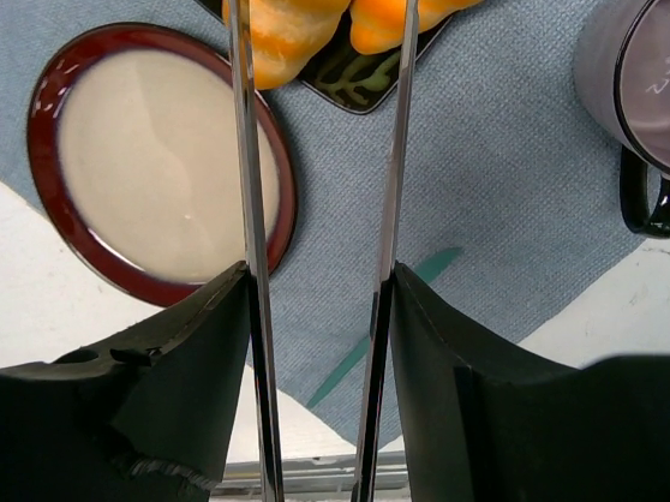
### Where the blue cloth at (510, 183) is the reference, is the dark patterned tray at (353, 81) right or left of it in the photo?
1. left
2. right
1. left

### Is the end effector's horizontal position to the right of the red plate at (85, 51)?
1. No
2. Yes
2. Yes

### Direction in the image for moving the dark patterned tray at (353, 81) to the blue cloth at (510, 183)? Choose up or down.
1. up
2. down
2. down

